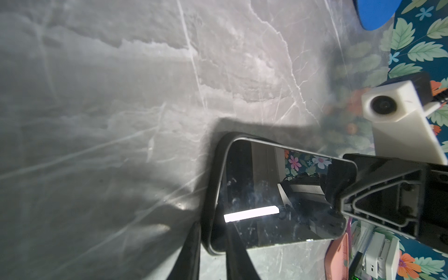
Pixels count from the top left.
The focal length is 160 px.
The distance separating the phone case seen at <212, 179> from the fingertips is 29 mm.
